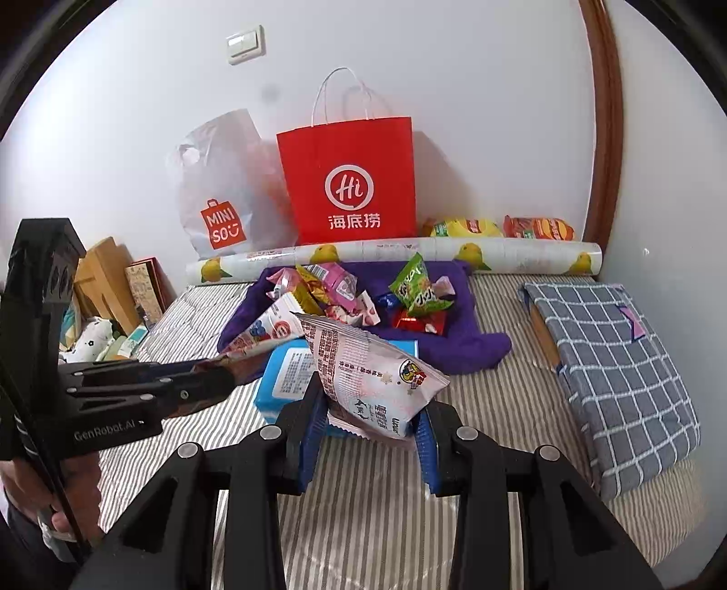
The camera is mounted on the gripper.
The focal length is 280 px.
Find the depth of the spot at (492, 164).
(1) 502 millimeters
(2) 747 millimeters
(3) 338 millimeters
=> (1)
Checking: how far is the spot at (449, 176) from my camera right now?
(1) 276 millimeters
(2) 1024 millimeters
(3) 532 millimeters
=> (3)
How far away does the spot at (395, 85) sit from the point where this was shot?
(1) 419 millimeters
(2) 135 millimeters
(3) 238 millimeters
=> (1)
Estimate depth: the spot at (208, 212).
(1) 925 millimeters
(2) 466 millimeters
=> (2)
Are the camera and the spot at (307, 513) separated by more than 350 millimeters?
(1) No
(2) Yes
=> (1)
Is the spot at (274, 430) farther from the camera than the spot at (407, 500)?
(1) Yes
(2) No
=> (2)
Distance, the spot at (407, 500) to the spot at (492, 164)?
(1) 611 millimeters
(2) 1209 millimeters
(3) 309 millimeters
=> (1)
